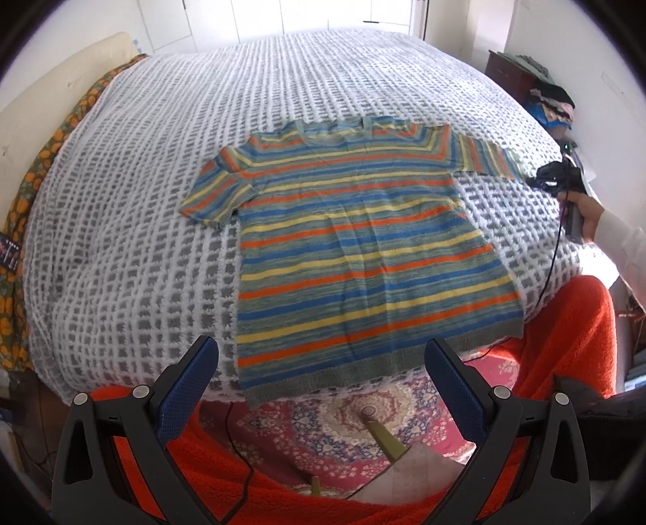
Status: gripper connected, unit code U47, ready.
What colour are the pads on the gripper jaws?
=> The pads are dark blue.
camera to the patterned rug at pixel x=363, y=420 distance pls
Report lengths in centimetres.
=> 57.7
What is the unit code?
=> The unit code is U47.
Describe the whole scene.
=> A striped short-sleeved top is spread out flat on a bed with a checked cover. Two dark gripper jaws show at the bottom, and a hand holds a black device at the right. Bright orange-red fabric and a patterned rug are visible below the bed's edge.
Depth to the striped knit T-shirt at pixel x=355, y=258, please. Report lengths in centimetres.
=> 30.2
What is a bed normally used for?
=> Sleeping or resting
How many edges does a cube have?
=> Twelve edges
